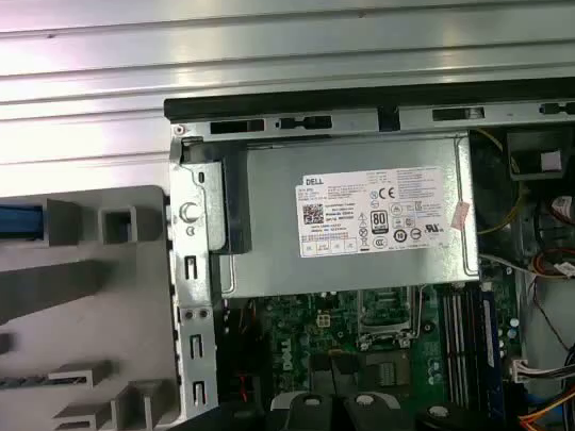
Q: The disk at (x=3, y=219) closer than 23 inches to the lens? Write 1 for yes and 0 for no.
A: 1
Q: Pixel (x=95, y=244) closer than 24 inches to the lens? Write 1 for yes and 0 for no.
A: 1
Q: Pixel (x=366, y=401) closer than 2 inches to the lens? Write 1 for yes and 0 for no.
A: 0
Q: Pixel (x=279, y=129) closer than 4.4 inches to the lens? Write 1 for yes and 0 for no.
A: 0
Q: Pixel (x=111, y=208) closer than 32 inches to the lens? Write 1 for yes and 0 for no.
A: 1
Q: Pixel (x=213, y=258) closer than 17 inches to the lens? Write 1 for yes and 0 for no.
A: 1
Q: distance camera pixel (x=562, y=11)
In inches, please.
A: Approximately 15.0 inches
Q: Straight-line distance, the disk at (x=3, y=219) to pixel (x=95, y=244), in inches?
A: Approximately 3.4 inches
